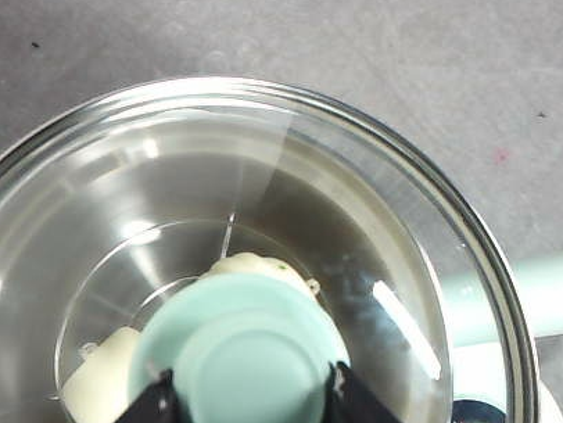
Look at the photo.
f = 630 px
Input: At what distance from the camera does the surface at (172, 29) appear? I need it in millimeters. Answer in JSON.
Output: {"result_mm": 360}
Input: is the surface at (82, 110) further away than 89 millimeters from cam
Answer in JSON.
Output: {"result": true}
Input: Depth reading at the surface at (92, 85)? I need it in millimeters. Answer in JSON.
Output: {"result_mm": 347}
